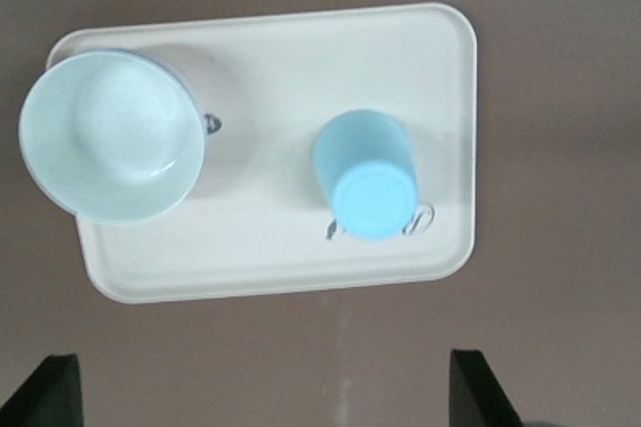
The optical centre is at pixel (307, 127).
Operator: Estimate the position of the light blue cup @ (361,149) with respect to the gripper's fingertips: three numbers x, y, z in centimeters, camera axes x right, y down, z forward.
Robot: [4.6, -4.8, 24.6]
